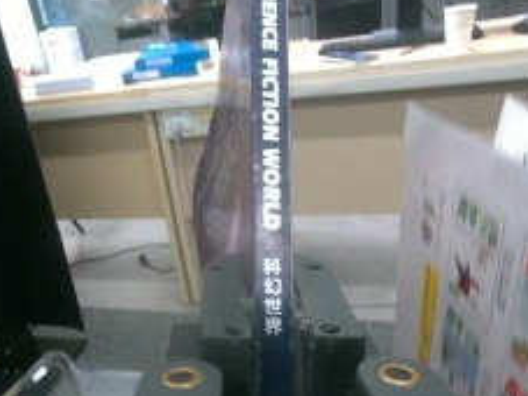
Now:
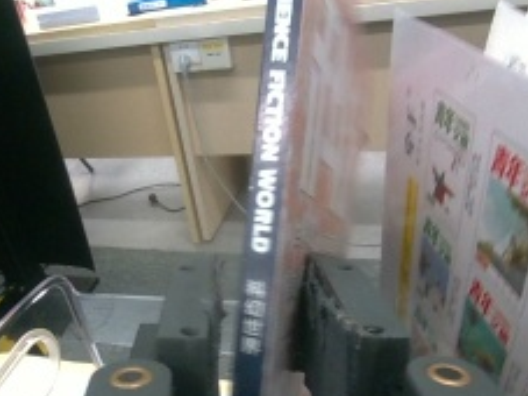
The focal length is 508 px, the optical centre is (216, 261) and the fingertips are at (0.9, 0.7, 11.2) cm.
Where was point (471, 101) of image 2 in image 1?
[498, 197]
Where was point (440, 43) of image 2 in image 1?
[456, 137]
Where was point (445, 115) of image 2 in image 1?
[469, 207]
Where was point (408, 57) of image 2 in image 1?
[421, 148]
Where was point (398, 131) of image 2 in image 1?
[414, 217]
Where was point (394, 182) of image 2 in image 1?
[409, 267]
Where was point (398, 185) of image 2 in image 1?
[414, 270]
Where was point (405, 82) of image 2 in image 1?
[421, 171]
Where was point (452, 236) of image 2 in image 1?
[480, 329]
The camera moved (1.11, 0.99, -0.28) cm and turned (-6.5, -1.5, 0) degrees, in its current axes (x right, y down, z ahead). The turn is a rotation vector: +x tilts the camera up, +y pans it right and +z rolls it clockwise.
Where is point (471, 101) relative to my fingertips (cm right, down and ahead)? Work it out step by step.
In image 1: (498, 197)
Lens distortion: small
With the camera's turn undone = (498, 197) rotated by (6.5, 1.5, 0) degrees = (522, 136)
Shift in x = 522 − 471 = 51 px
Pixels from centre = 522 − 216 = 306 px
Depth = (focal length × move right − pixels from centre × move ahead) / shift = (508 × 1.11 − 306 × (-0.28)) / 51 = (563.88 − (-85.68)) / 51 = 649.56 / 51 = 12.7 cm
Right of the camera = (x − centre x) × depth / focal length = (471 − 216) × 12.7 / 508 = 6.4 cm
Down from the camera = (y − centre y) × depth / focal length = (101 − 261) × 12.7 / 508 = -4.0 cm
From the fingertips = (right, down, depth) − fingertips = (6.4, -4.0, 12.7) − (0.9, 0.7, 11.2) = (5.5, -4.7, 1.5) cm
Is that point where the fingertips would close? no
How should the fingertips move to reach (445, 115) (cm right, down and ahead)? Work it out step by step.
In image 1: (469, 207)
Lens distortion: small
With the camera's turn undone = (469, 207) rotated by (6.5, 1.5, 0) degrees = (491, 147)
Shift in x = 491 − 445 = 46 px
Pixels from centre = 491 − 216 = 275 px
Depth = (focal length × move right − pixels from centre × move ahead) / shift = (508 × 1.11 − 275 × (-0.28)) / 46 = (563.88 − (-77)) / 46 = 640.88 / 46 = 13.9 cm
Right of the camera = (x − centre x) × depth / focal length = (445 − 216) × 13.9 / 508 = 6.3 cm
Down from the camera = (y − centre y) × depth / focal length = (115 − 261) × 13.9 / 508 = -4.0 cm
From the fingertips = (right, down, depth) − fingertips = (6.3, -4.0, 13.9) − (0.9, 0.7, 11.2) = (5.4, -4.7, 2.7) cm
Is that point where the fingertips would close? no
